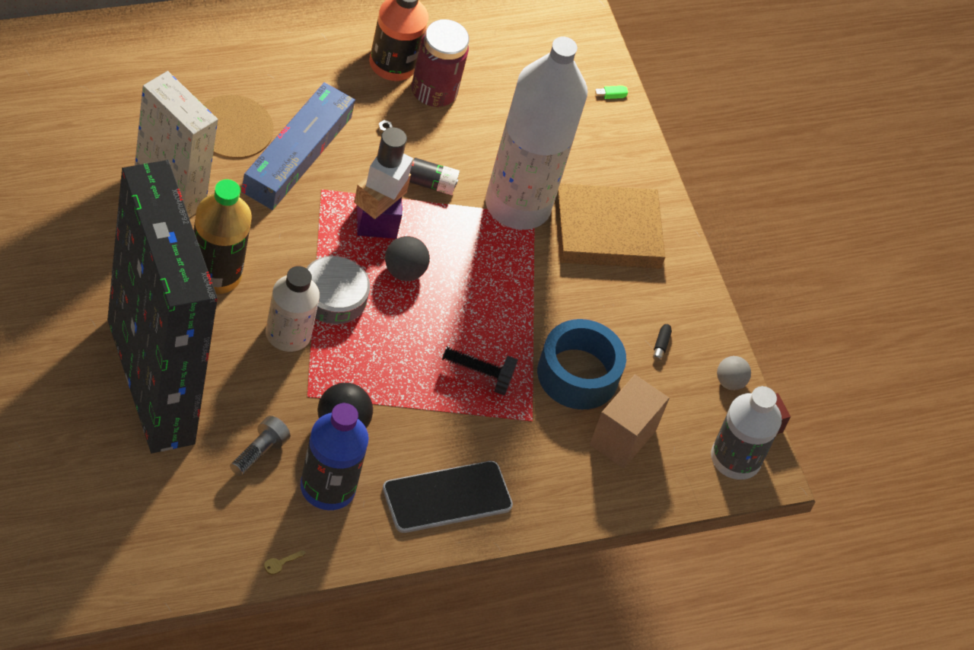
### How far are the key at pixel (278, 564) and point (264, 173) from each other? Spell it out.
Two feet.

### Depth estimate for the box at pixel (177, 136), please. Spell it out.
Eleven feet.

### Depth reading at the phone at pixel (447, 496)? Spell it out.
Ten feet.

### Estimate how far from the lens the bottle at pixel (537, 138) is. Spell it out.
Eleven feet.

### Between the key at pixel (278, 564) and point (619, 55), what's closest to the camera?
The key at pixel (278, 564).

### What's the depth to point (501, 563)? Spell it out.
Ten feet.

